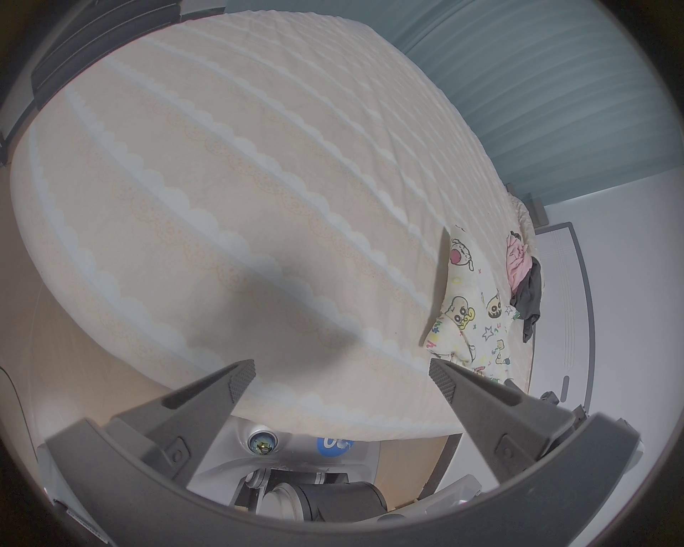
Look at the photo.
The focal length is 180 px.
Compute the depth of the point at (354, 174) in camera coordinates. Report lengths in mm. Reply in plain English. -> The point at (354, 174) appears at a camera distance of 197 mm.
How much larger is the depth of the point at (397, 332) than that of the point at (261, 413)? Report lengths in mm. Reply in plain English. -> The distance from the camera to the point at (397, 332) minus the distance to the point at (261, 413) comes out to 74 mm.
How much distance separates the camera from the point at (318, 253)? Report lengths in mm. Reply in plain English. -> The point at (318, 253) is at a depth of 157 mm.
